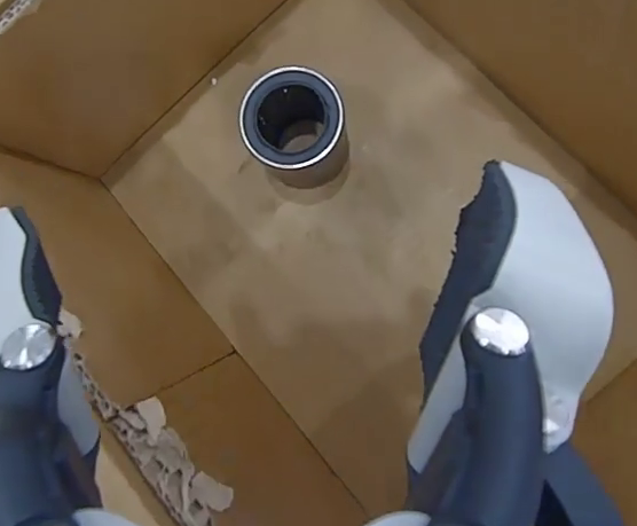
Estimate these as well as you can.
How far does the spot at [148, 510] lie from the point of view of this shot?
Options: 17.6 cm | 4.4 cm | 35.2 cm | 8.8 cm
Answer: 17.6 cm
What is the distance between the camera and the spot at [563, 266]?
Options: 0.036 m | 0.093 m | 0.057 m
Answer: 0.093 m
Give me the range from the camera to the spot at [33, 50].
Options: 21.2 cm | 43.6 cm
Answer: 21.2 cm
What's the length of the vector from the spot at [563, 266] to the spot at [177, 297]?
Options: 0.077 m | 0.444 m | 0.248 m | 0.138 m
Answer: 0.248 m
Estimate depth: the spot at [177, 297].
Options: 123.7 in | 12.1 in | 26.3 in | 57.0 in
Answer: 12.1 in
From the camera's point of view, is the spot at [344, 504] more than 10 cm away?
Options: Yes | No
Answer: Yes
